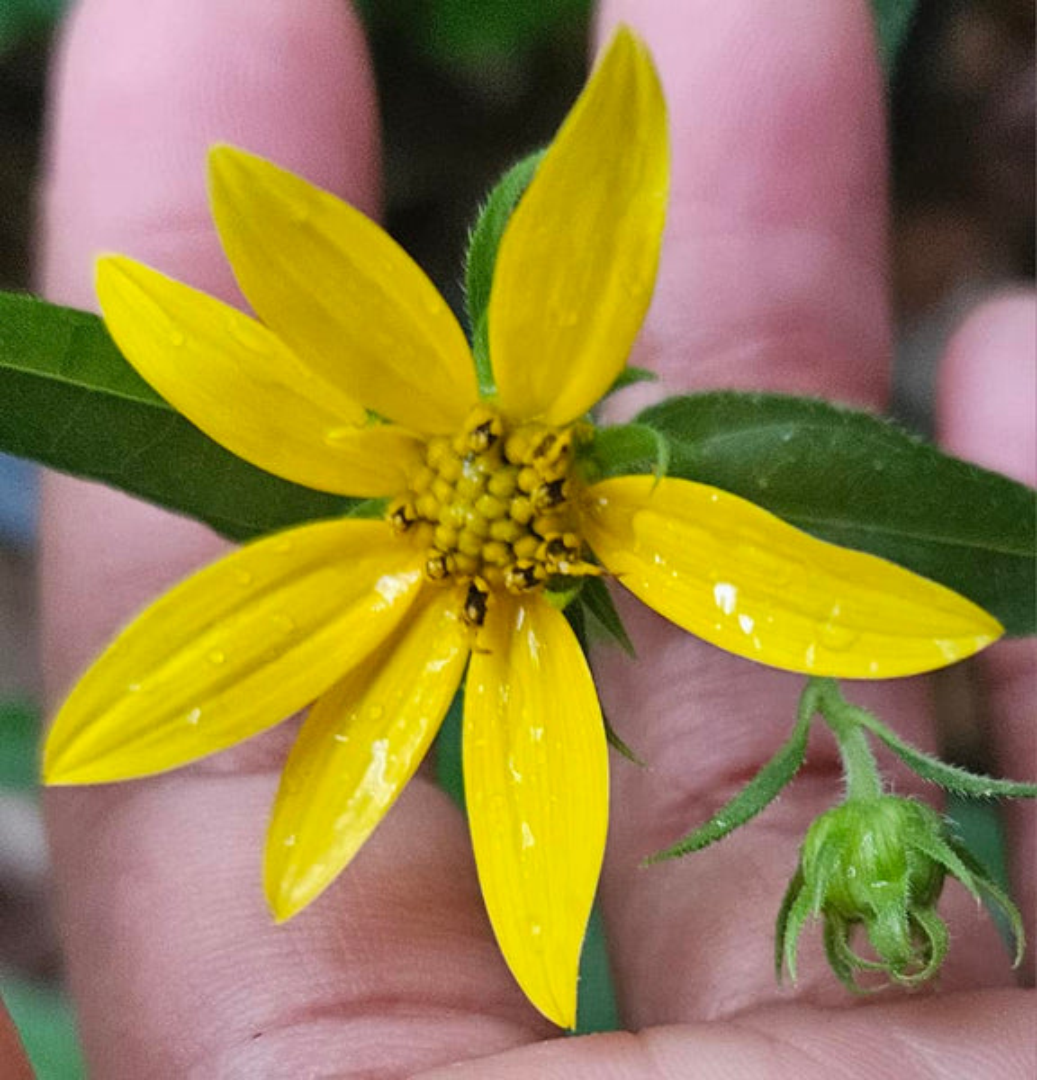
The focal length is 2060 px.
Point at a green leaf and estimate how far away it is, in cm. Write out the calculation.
Pixel: (861, 490)
Edges: (652, 407), (1034, 562)
Size in the image = sqrt((1034 - 652)**2 + (562 - 407)**2) = 412 px
Real size ~ 2.5 cm
Distance = focal length * real size / size in the image = 2060 * 2.5 / 412 = 12.5 cm
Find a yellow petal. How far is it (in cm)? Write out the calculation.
Pixel: (535, 796)
Edges: (524, 602), (557, 1023)
Size in the image = sqrt((557 - 524)**2 + (1023 - 602)**2) = 422 px
Real size ~ 2.4 cm
Distance = focal length * real size / size in the image = 2060 * 2.4 / 422 = 11.7 cm
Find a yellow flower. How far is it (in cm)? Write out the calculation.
Pixel: (449, 528)
Edges: (542, 1010), (622, 31)
Size in the image = sqrt((622 - 542)**2 + (1010 - 31)**2) = 982 px
Real size ~ 5.5 cm
Distance = focal length * real size / size in the image = 2060 * 5.5 / 982 = 11.5 cm
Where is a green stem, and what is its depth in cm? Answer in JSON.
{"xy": [848, 742], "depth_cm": 12.0}
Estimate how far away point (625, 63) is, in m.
0.103
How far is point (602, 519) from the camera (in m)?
0.119
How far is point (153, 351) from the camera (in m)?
0.112
